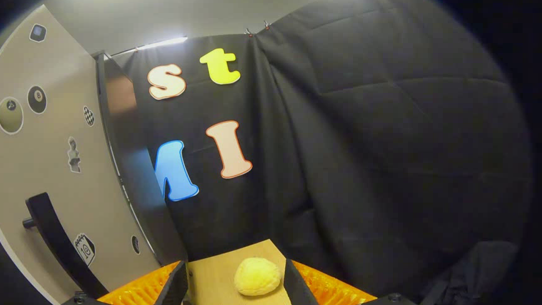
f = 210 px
Is the point at (312, 163) farther from the camera than the point at (118, 133), or is it the other way around? point at (312, 163)
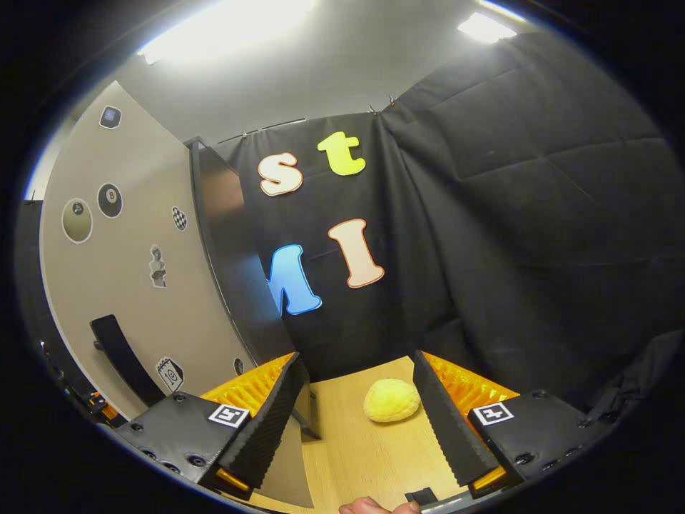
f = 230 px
Is the point at (413, 108) farther from the camera than the point at (237, 350), or is it the other way around? point at (413, 108)
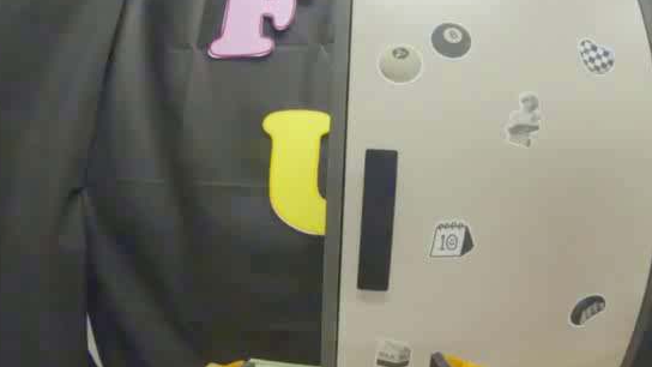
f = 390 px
Is the dark vertical handle seen at (376, 220) farther from the camera than the point at (29, 206), or is it the other way around? point at (29, 206)
